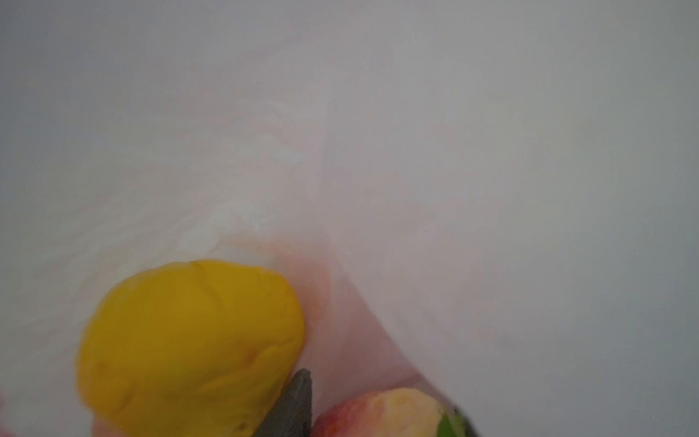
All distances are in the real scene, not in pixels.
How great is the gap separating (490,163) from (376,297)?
0.079m

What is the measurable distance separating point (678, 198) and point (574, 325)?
60mm

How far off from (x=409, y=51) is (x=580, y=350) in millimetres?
159

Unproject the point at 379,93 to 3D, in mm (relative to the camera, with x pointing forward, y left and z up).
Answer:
(162, -18, 68)

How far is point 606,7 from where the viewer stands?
13.2cm

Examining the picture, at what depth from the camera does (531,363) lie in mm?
100

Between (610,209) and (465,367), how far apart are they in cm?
8.1

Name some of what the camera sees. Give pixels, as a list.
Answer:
- yellow fruit [191, 347]
- red-and-pale strawberry [383, 420]

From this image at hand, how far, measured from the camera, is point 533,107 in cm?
13.0

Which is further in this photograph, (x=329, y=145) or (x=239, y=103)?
(x=239, y=103)

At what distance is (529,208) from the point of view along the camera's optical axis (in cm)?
11.7

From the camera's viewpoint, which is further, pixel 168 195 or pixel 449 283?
pixel 168 195

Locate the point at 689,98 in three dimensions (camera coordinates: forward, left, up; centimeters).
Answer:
(10.8, -13.9, 4.6)

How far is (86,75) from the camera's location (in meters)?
0.239

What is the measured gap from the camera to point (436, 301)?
118 millimetres

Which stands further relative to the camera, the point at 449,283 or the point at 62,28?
the point at 62,28

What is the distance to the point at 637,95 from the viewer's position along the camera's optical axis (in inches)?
4.56

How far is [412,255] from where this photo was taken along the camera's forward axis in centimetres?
12.7
